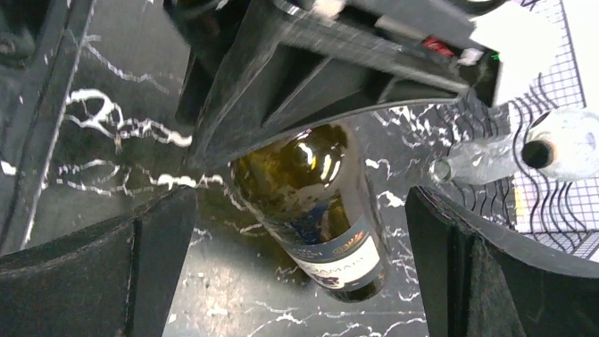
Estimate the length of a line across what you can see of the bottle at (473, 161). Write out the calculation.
Real size ≈ 5.7 cm
Edges: (470, 141), (477, 184)
Apparent size = √((477 - 470)² + (184 - 141)²) = 44 px
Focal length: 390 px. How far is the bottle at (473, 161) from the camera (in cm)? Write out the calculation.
Distance from the camera = focal length × real size / apparent size = 390 × 5.7 / 44 = 50.5 cm
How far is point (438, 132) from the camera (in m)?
0.560
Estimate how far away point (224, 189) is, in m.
0.319
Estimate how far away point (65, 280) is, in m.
0.071
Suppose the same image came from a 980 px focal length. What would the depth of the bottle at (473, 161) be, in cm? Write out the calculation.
Distance from the camera = focal length × real size / apparent size = 980 × 5.7 / 44 = 127.0 cm
